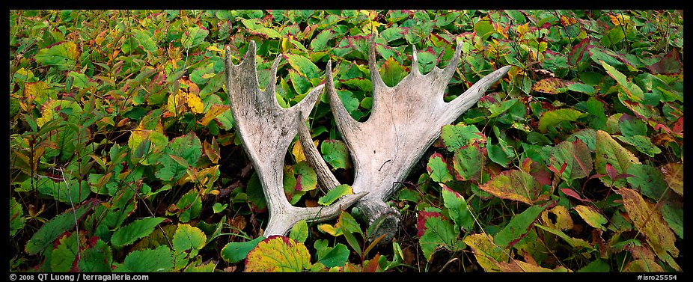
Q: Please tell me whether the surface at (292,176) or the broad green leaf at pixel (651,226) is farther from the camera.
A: surface at (292,176)
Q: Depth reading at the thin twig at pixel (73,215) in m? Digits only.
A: 1.44
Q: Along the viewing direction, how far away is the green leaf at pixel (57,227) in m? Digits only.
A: 1.41
